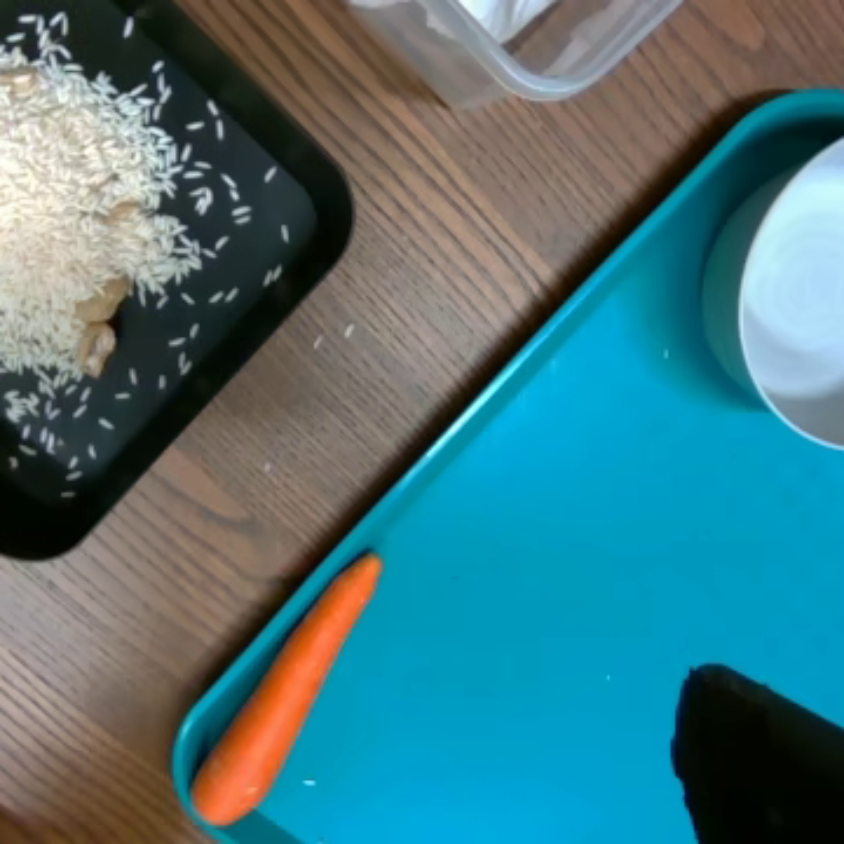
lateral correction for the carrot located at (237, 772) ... left
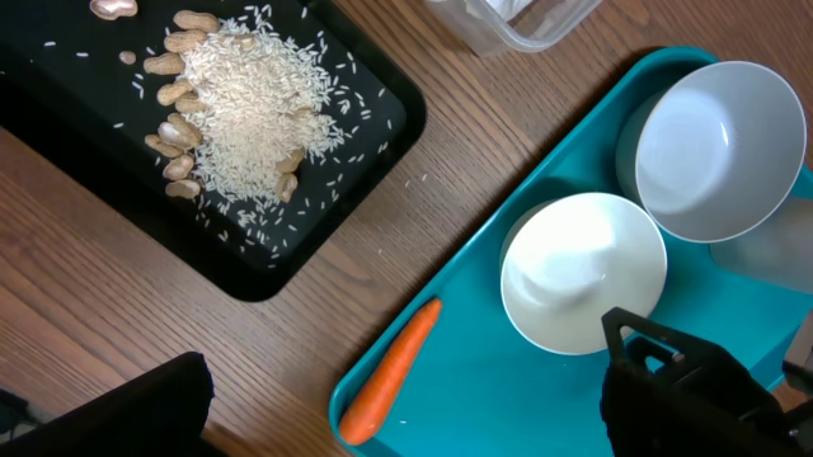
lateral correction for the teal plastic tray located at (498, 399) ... right
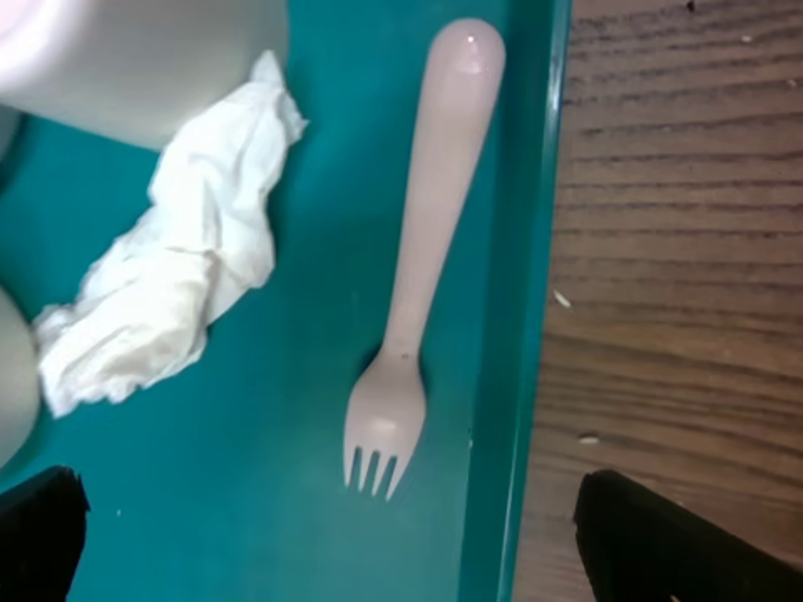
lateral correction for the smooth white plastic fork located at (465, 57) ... right
